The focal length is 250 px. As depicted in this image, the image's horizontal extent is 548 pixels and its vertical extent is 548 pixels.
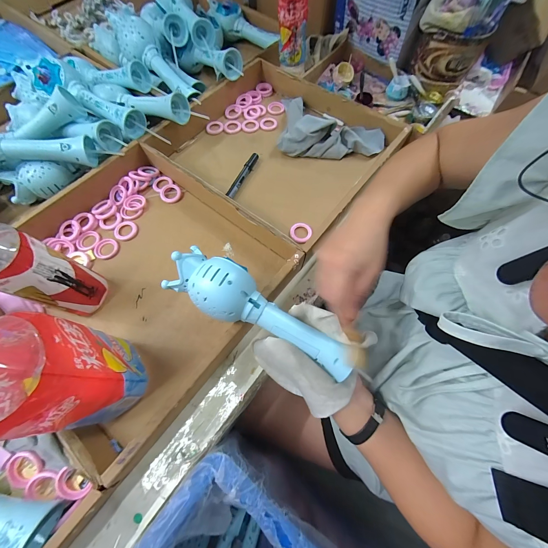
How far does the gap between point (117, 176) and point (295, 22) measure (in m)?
0.46

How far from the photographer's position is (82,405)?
222mm

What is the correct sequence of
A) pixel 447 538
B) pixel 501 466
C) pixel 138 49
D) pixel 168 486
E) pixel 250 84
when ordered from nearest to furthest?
pixel 501 466 < pixel 447 538 < pixel 168 486 < pixel 138 49 < pixel 250 84

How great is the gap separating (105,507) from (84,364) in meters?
0.19

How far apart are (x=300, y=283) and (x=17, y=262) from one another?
0.34m

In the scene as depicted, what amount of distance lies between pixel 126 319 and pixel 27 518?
21.2 cm

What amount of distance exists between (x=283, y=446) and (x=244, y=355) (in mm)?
231

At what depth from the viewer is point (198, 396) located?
32.7 centimetres

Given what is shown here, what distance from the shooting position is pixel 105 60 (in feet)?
1.80

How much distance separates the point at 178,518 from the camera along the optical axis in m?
0.26

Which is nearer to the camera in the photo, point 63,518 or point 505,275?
point 505,275

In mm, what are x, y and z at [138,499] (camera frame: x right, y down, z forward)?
(-155, 258, 283)

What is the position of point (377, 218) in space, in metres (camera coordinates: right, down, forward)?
(0.115, -0.062, 0.275)

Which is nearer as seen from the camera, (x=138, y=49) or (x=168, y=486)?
(x=168, y=486)

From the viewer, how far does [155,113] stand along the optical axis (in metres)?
0.46

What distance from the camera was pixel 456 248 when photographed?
0.26 m

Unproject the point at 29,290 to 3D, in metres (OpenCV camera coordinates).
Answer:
(-0.275, 0.018, 0.279)

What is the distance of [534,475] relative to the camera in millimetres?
172

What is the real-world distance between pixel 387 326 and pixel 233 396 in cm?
24.2

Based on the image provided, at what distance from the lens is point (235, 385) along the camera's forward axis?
33.6cm

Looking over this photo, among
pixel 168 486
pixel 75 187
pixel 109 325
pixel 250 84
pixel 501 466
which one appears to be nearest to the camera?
pixel 501 466

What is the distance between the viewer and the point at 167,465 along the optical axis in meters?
0.30

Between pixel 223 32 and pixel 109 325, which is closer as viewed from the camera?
pixel 109 325
